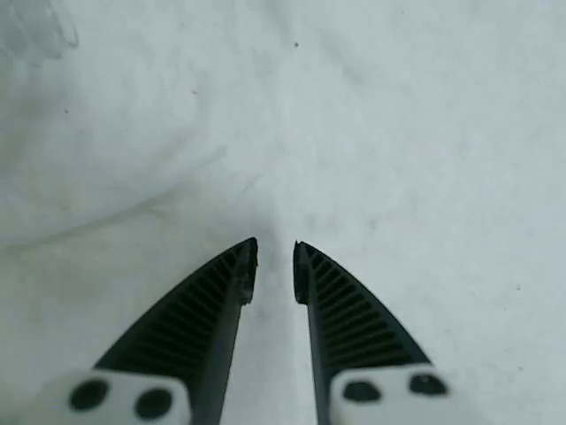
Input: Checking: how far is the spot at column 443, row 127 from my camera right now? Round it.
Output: Its depth is about 17 cm.
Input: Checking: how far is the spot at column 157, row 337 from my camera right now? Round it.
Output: Its depth is about 9 cm.
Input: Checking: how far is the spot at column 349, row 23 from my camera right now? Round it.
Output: Its depth is about 16 cm.
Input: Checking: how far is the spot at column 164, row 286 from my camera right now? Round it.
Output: Its depth is about 16 cm.
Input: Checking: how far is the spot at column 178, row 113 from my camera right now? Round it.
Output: Its depth is about 15 cm.
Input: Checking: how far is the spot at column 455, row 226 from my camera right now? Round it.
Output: Its depth is about 18 cm.
